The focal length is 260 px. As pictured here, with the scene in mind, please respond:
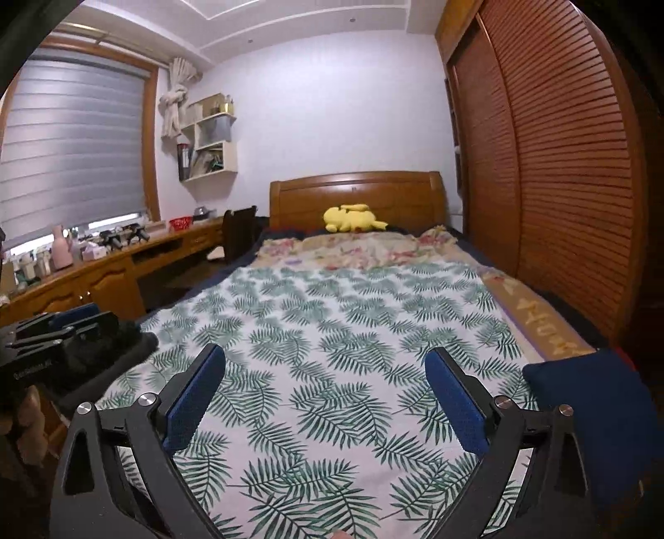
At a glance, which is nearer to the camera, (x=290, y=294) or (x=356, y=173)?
(x=290, y=294)

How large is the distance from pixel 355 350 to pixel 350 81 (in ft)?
7.28

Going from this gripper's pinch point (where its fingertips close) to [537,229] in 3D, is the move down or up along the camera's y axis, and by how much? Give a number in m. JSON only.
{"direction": "up", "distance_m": 0.219}

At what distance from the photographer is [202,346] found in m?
0.64

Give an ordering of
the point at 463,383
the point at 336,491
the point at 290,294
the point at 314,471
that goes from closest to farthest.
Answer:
the point at 463,383, the point at 336,491, the point at 314,471, the point at 290,294

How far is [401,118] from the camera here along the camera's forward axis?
5.898 ft

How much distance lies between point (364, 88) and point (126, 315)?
2.45 m

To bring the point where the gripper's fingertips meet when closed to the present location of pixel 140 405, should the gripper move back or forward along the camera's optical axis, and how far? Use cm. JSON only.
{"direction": "back", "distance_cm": 6.6}

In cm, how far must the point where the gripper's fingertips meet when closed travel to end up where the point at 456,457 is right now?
31.5

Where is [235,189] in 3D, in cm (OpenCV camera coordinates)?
(-84.8, -82.0, 224.3)

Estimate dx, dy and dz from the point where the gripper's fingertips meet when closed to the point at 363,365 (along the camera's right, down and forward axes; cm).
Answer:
(8.6, 16.5, 41.4)

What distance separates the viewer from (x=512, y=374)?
39.6cm

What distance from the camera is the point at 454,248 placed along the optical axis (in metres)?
1.37

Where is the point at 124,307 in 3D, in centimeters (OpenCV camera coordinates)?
(-113.3, 18.4, 111.0)

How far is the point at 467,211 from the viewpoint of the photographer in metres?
1.56

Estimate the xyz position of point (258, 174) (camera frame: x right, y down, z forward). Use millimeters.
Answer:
(-605, -924, 2162)

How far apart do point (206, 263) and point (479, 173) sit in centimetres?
205.7

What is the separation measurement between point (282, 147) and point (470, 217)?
1.65 meters

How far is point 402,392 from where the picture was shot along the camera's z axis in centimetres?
44.1

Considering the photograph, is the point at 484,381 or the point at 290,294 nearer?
the point at 484,381

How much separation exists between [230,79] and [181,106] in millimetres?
584

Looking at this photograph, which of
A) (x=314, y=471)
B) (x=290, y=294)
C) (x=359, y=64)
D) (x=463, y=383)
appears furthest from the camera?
(x=359, y=64)

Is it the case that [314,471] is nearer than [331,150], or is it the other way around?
[314,471]

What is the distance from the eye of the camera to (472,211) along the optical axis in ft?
4.93

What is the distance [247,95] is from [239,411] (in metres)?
2.54

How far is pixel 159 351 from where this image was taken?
0.62 metres

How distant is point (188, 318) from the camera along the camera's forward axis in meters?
0.81
